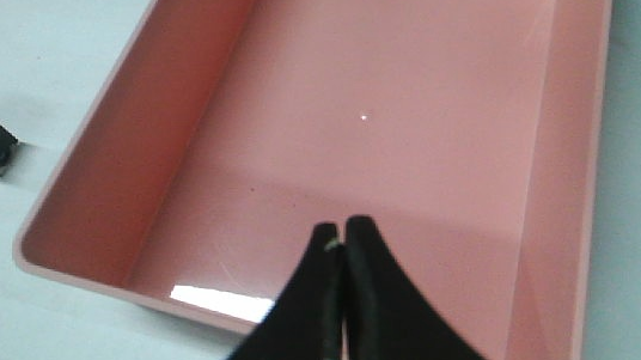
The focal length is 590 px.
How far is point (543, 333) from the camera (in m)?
0.269
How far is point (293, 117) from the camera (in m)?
0.394
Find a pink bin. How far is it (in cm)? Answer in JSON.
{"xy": [371, 35], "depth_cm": 42.5}
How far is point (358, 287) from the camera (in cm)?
8.8
